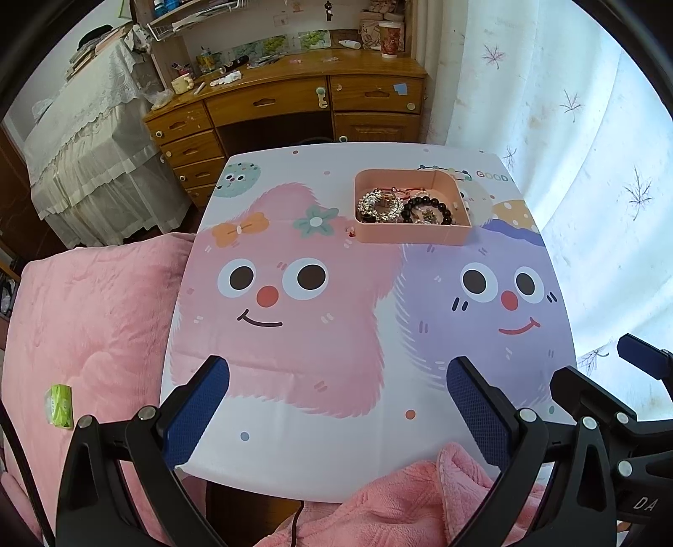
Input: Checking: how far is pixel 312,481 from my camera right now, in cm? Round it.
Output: 25 centimetres
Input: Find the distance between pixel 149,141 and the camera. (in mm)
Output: 889 millimetres
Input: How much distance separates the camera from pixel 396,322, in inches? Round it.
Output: 13 inches
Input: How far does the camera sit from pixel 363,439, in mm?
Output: 272 millimetres
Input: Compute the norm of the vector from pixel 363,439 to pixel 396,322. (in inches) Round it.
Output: 6 inches
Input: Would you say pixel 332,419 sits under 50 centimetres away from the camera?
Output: yes
